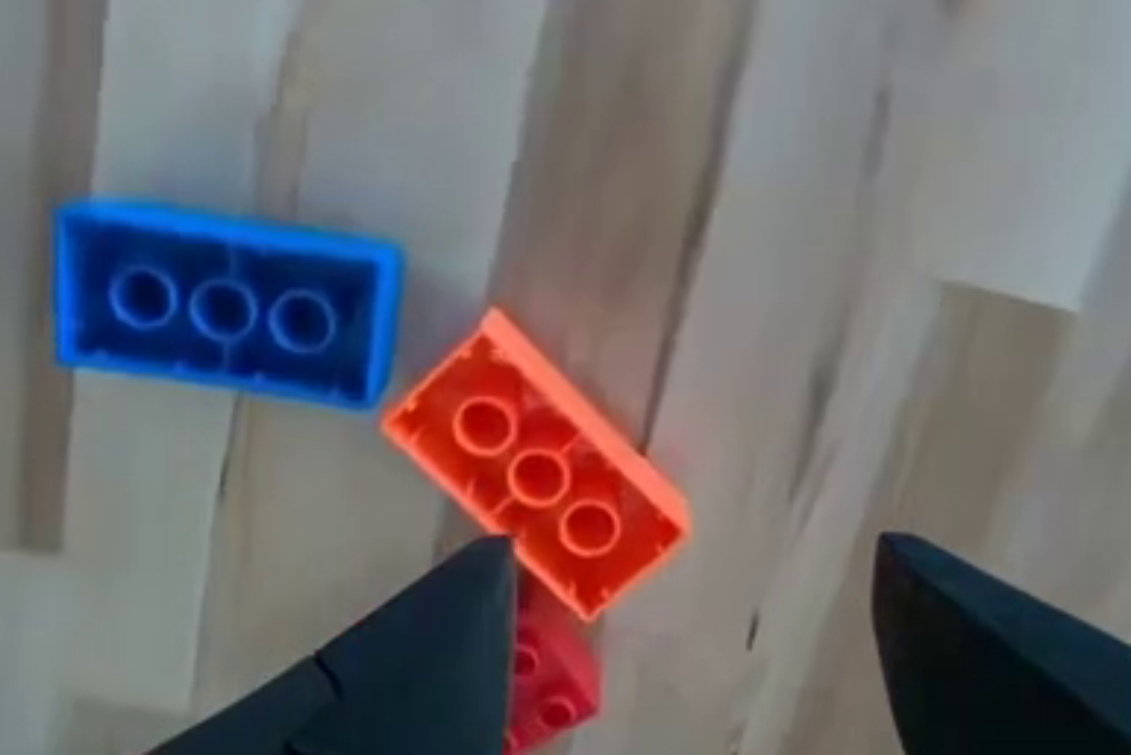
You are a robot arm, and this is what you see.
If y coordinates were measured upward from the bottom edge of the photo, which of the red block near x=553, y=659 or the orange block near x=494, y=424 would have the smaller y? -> The red block
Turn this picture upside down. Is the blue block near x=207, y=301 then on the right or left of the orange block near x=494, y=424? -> Right
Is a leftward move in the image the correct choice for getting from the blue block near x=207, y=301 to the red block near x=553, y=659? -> No
